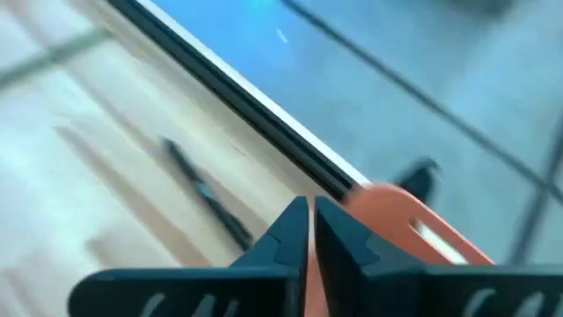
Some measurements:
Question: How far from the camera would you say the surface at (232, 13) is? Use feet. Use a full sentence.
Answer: In this image, the depth of the surface at (232, 13) is roughly 4.8 ft.

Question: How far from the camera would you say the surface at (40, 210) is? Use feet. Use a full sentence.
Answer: In this image, the depth of the surface at (40, 210) is roughly 0.8 ft.

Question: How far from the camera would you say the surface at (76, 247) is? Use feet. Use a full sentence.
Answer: In this image, the depth of the surface at (76, 247) is roughly 0.7 ft.

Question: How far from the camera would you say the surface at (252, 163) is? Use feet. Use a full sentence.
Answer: In this image, the depth of the surface at (252, 163) is roughly 1.0 ft.

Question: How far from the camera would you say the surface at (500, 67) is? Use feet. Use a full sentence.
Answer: In this image, the depth of the surface at (500, 67) is roughly 5.4 ft.

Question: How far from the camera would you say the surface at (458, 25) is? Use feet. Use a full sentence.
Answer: In this image, the depth of the surface at (458, 25) is roughly 5.6 ft.

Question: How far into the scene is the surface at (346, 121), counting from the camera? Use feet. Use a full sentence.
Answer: The image puts the surface at (346, 121) at a depth of 4.1 ft.

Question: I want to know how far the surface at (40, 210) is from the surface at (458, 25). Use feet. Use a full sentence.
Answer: The 3D distance between the surface at (40, 210) and the surface at (458, 25) comes to 6.9 ft.

